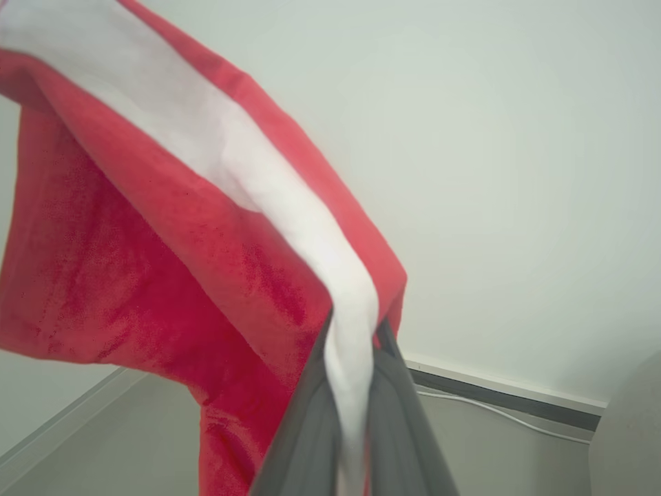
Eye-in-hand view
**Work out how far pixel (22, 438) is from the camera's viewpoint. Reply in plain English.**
0.644 m from the camera.

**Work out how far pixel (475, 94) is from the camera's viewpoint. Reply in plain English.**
0.474 m from the camera.

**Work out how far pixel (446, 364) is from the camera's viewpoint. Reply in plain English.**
0.698 m from the camera.

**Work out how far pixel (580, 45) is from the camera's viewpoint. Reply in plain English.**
0.397 m from the camera.

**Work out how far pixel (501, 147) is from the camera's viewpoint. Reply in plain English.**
0.485 m from the camera.

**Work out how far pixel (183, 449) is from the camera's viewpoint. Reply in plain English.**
0.685 m from the camera.

